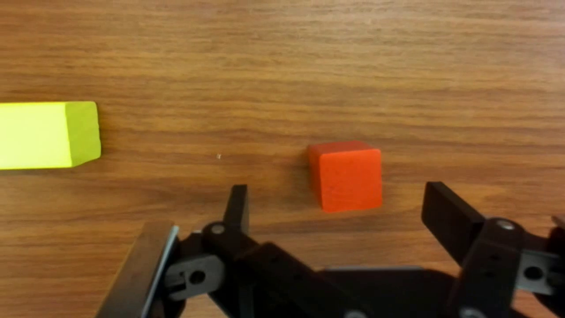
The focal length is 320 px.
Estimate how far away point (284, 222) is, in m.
0.186
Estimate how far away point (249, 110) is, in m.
0.173
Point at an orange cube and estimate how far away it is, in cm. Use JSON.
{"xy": [344, 160], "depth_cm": 15.0}
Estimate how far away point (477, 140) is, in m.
0.184
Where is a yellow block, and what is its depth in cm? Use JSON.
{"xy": [50, 130], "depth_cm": 14.1}
